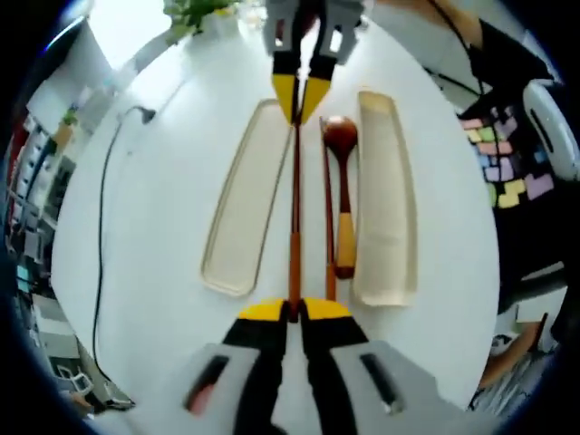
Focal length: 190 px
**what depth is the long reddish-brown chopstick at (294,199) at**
16.9 cm.

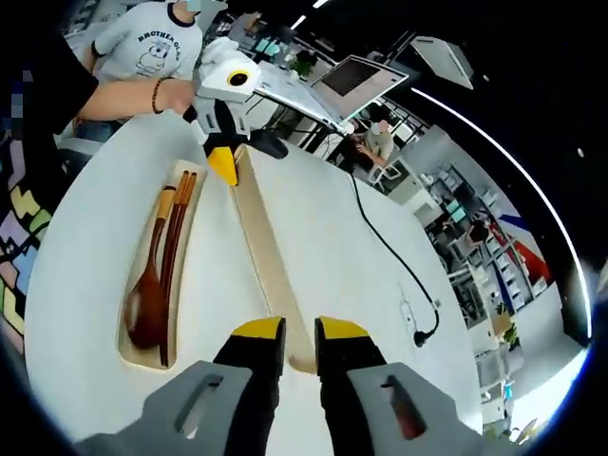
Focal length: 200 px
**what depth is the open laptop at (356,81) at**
46.6 cm.

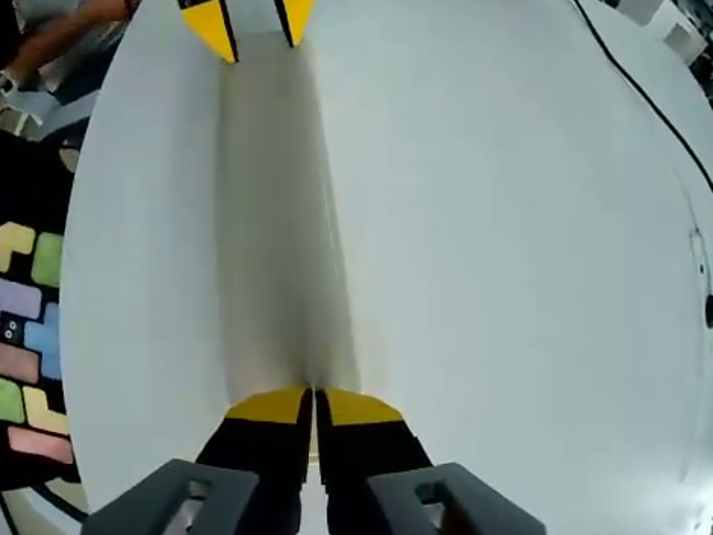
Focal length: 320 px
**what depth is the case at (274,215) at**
14.1 cm.

